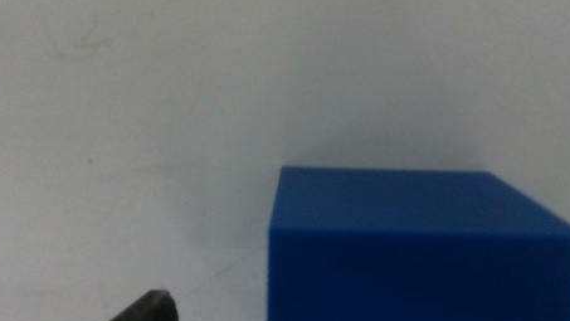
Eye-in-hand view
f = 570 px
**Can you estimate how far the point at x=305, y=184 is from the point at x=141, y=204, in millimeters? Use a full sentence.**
In the real scene, the point at x=141, y=204 and the point at x=305, y=184 are separated by 44 millimetres, point to point.

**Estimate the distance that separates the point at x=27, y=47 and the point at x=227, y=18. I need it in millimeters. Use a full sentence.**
The segment joining the point at x=27, y=47 and the point at x=227, y=18 has a length of 47 millimetres.

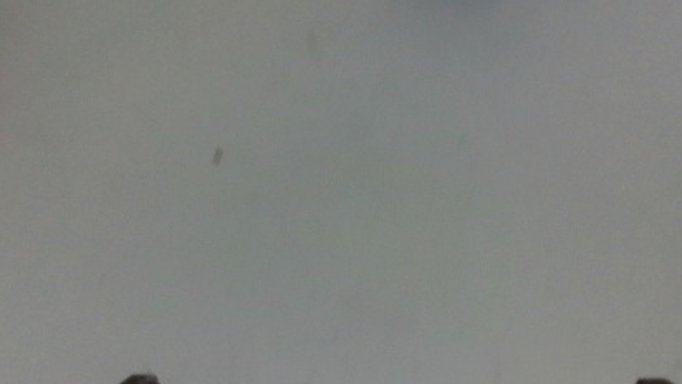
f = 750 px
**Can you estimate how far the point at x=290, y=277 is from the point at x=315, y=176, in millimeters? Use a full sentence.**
In the real scene, the point at x=315, y=176 and the point at x=290, y=277 are separated by 44 millimetres, point to point.

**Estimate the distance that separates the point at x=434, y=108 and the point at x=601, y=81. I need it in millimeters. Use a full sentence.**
The segment joining the point at x=434, y=108 and the point at x=601, y=81 has a length of 72 millimetres.

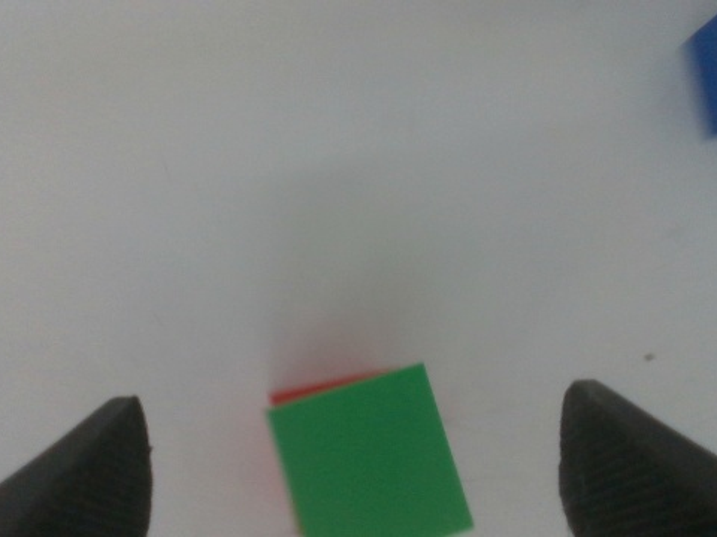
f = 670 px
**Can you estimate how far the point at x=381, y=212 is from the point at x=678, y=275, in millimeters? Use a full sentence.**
In the real scene, the point at x=678, y=275 and the point at x=381, y=212 are separated by 143 millimetres, point to point.

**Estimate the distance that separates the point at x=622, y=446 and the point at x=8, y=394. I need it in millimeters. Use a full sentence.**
The segment joining the point at x=622, y=446 and the point at x=8, y=394 has a length of 268 millimetres.

